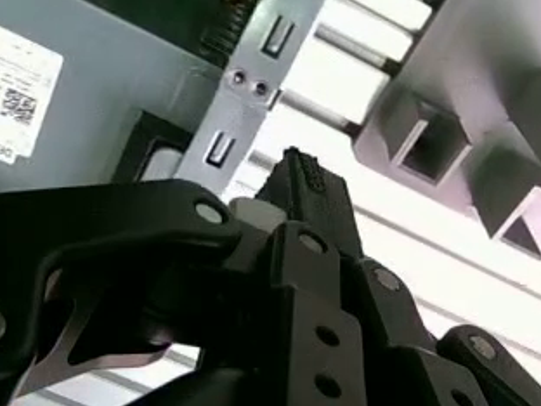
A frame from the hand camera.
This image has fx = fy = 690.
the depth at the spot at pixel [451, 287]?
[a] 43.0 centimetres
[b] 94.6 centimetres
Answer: [a]
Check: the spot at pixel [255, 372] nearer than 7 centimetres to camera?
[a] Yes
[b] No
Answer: [b]
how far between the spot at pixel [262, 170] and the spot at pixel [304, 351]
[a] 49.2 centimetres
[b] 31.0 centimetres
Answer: [b]
